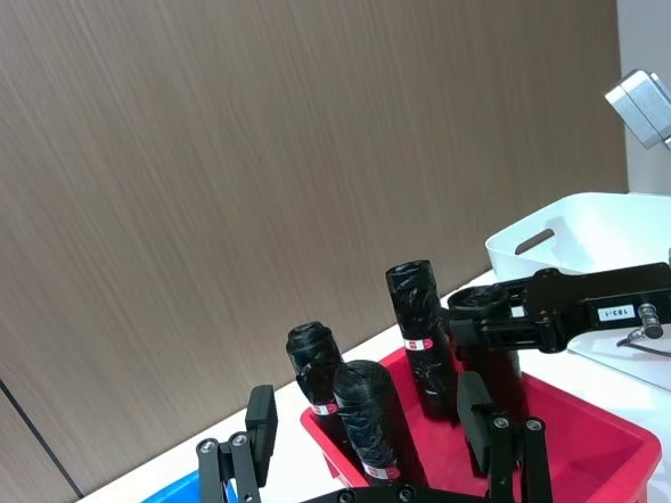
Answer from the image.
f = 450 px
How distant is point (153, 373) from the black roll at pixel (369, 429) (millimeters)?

338 millimeters.

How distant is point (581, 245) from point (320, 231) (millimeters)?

367 millimeters.

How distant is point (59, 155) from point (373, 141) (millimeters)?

360 millimeters.

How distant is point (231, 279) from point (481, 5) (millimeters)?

515 millimeters.

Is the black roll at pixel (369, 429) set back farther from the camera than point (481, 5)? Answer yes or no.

No.

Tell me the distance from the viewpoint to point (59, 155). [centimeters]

45.4 centimeters.

